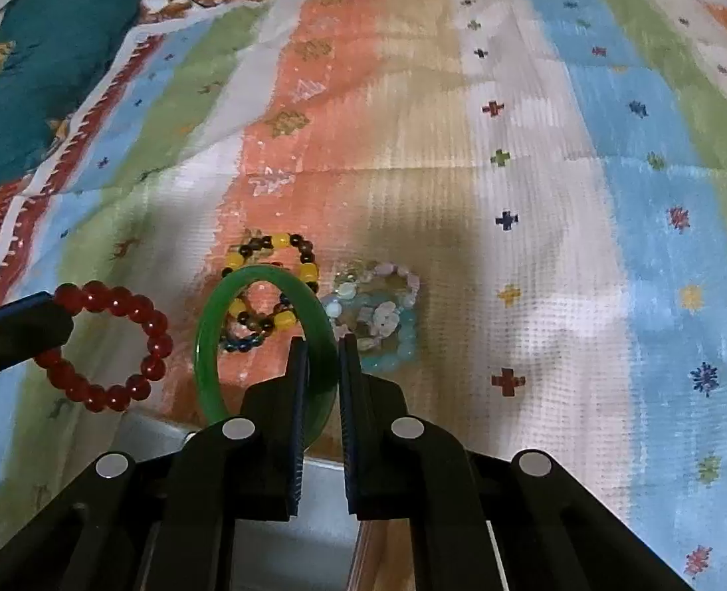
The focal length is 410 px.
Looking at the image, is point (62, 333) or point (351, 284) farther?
point (351, 284)

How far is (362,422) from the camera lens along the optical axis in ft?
0.278

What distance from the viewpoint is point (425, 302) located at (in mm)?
259

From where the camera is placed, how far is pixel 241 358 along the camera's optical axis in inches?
10.47

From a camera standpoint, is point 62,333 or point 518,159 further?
point 518,159

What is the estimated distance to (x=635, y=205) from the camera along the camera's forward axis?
0.247 m

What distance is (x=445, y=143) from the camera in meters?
0.313

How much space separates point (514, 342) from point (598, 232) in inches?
3.95

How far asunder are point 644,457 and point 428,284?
0.179 meters

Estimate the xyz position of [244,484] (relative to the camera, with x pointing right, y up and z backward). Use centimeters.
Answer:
(-2.1, -3.6, -6.8)

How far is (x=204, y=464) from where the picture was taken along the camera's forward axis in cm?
6.8

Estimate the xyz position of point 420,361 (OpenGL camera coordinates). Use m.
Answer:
(0.034, -0.040, -0.242)

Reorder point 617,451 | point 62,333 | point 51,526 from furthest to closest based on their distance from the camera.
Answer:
1. point 617,451
2. point 62,333
3. point 51,526

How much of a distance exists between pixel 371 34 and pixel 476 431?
17.02 inches

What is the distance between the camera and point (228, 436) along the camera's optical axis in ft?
0.249

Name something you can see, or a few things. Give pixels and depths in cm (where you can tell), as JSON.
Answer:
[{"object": "green bangle", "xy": [211, 344]}, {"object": "metal box", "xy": [291, 570], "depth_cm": 19.7}]

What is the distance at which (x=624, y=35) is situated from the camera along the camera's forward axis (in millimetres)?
337

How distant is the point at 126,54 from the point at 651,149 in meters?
0.818
